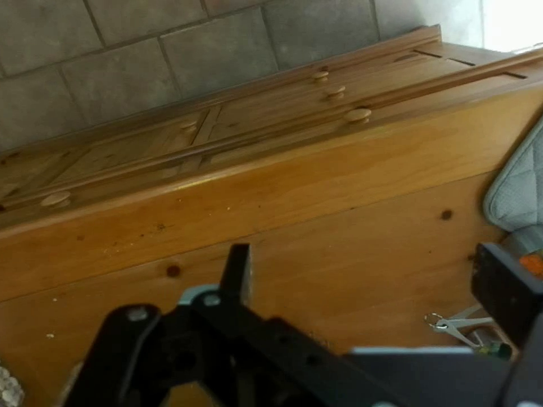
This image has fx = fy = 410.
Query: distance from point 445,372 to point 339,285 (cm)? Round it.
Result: 46
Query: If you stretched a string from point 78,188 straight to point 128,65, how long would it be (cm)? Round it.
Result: 65
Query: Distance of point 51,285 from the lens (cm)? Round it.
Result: 52
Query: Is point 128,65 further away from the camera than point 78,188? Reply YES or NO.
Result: YES.
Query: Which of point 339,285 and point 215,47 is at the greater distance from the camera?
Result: point 215,47
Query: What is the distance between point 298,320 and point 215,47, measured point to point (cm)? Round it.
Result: 93
